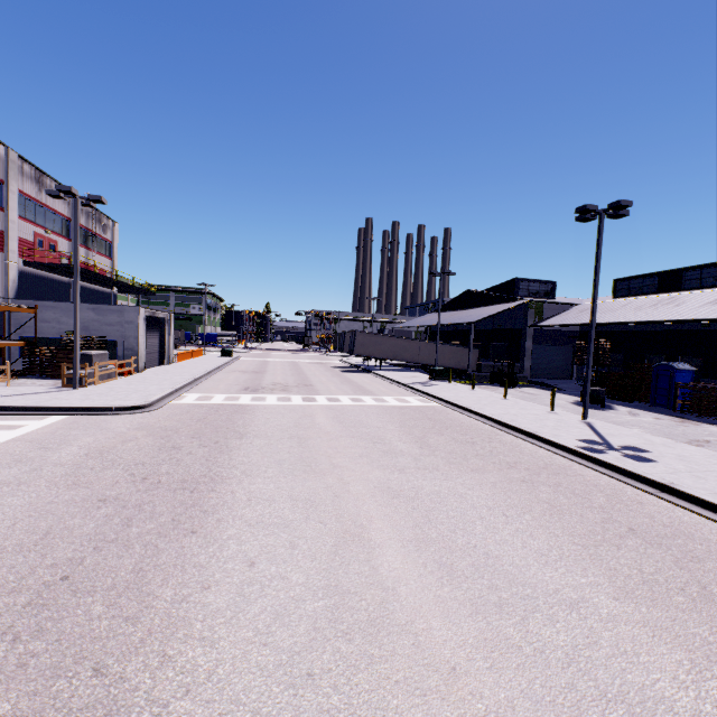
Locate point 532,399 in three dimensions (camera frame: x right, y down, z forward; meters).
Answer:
(11.75, 2.76, 24.19)

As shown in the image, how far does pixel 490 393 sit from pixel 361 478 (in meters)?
18.0

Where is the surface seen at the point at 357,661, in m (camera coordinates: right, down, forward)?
(-0.01, 3.39, 4.02)

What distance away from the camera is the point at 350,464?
33.8ft

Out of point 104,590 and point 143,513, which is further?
point 143,513

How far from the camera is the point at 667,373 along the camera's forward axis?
2266 centimetres

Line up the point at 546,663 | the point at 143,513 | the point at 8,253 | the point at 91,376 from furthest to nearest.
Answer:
the point at 8,253 > the point at 91,376 > the point at 143,513 > the point at 546,663

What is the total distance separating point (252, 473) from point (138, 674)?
5576 millimetres

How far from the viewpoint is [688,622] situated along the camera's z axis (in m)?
4.85

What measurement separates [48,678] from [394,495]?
20.3ft

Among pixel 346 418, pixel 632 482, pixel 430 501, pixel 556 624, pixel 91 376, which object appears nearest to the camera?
pixel 556 624

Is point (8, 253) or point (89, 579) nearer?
point (89, 579)

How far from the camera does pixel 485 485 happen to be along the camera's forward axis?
9.23m

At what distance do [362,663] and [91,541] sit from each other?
16.3 feet

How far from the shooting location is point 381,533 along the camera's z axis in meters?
6.69

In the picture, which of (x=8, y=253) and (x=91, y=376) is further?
(x=8, y=253)

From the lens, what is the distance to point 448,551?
245 inches

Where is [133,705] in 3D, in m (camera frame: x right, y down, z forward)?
(-2.15, 3.32, 3.43)

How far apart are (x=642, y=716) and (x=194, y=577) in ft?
18.1

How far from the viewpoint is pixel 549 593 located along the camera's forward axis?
208 inches

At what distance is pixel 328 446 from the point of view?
11.9 m

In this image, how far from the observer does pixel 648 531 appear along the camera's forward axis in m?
7.27

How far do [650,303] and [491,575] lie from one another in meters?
30.9
